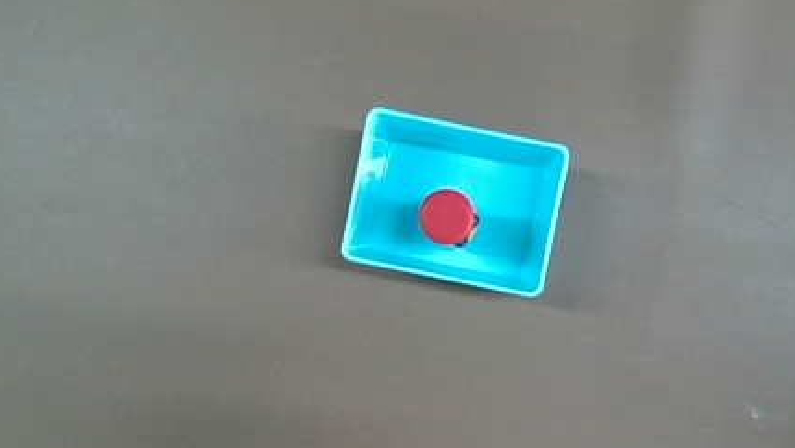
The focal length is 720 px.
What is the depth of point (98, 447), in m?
0.580
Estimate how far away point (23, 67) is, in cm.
56.8
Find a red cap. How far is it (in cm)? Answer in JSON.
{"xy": [448, 217], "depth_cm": 49.7}
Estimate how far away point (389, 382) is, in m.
0.578
